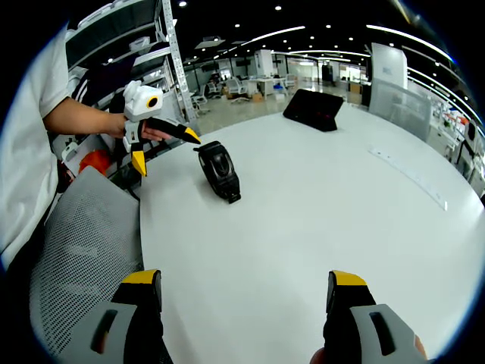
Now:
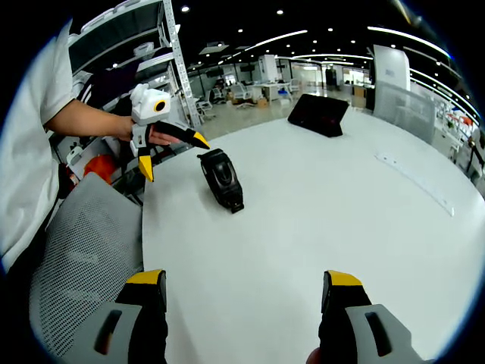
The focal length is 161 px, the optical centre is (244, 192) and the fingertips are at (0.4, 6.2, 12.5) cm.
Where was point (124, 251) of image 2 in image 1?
[123, 243]
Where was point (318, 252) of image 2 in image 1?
[314, 246]
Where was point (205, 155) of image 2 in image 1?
[202, 148]
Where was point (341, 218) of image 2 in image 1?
[336, 210]
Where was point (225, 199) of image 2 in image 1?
[222, 190]
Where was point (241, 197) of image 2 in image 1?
[237, 188]
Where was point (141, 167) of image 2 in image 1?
[134, 163]
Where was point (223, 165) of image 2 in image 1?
[221, 156]
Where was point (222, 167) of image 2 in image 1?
[220, 158]
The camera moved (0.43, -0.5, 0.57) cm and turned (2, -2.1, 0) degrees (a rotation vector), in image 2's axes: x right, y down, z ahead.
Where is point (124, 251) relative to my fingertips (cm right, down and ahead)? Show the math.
In image 1: (123, 243)
Lens distortion: too large to triangulate
Depth by eye ≈ 21.3 cm
Right of the camera ≈ -21.3 cm
Down from the camera ≈ 10.5 cm
From the fingertips = (right, down, depth) - fingertips = (-21.3, 10.5, 21.3) - (0.4, 6.2, 12.5) = (-21.7, 4.3, 8.8) cm
Is that point where the fingertips would close? no
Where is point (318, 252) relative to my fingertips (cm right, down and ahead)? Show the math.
In image 1: (314, 246)
Lens distortion: too large to triangulate
Depth by eye ≈ 18.3 cm
Right of the camera ≈ 9.6 cm
Down from the camera ≈ 7.8 cm
From the fingertips = (right, down, depth) - fingertips = (9.6, 7.8, 18.3) - (0.4, 6.2, 12.5) = (9.2, 1.6, 5.8) cm
Is that point where the fingertips would close? no
